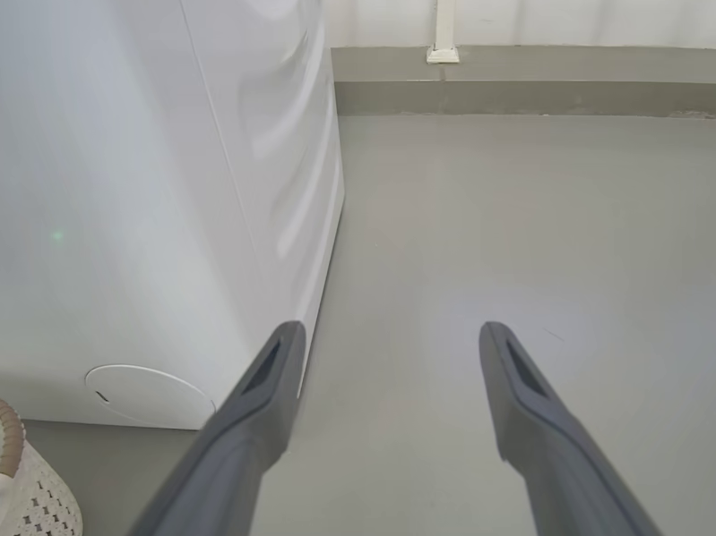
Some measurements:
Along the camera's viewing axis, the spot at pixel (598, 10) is 0.952 m out.
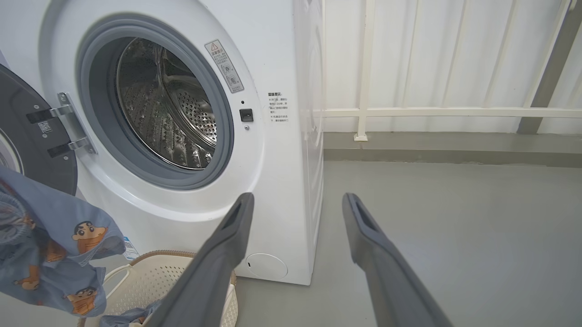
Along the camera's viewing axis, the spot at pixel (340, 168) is 1.109 m out.
